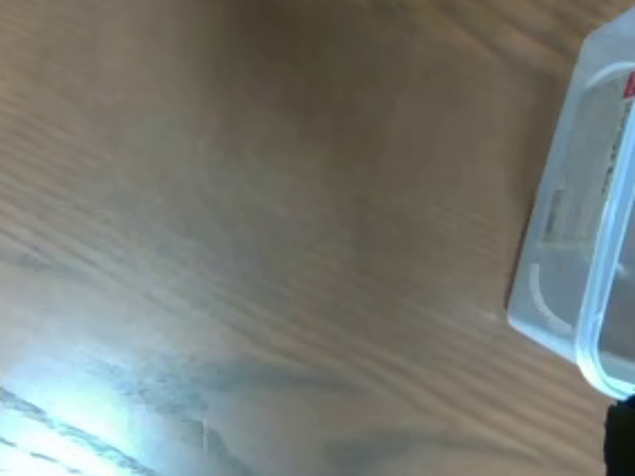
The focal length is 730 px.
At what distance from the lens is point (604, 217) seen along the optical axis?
29.5cm

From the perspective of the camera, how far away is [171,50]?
0.35m

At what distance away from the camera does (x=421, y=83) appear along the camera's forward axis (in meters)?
0.38

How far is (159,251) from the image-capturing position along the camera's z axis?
35.4 centimetres

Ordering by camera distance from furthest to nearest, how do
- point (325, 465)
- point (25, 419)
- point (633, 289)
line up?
1. point (633, 289)
2. point (325, 465)
3. point (25, 419)

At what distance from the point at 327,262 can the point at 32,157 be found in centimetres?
15.4

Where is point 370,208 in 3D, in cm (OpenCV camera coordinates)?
(2.6, -1.5, 37.2)

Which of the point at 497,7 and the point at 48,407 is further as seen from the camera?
the point at 497,7

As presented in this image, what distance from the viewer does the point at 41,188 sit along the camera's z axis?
1.126 feet

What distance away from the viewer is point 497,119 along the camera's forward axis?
38.3 centimetres

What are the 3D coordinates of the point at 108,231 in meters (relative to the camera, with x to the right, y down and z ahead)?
(-0.103, -0.003, 0.349)

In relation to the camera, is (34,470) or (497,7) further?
(497,7)

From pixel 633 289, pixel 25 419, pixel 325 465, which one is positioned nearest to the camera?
pixel 25 419

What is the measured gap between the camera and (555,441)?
0.39m

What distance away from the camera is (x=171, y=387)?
1.173 feet

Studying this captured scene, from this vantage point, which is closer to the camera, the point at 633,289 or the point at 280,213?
the point at 280,213

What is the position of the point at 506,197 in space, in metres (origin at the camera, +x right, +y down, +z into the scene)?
(0.097, -0.022, 0.385)

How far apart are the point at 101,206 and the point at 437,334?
0.590ft

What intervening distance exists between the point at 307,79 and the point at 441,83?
7.0 cm

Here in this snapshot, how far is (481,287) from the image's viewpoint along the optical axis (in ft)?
1.26

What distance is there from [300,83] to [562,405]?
213 millimetres

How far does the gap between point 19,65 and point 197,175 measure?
0.10 meters

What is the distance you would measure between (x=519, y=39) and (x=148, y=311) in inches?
9.35
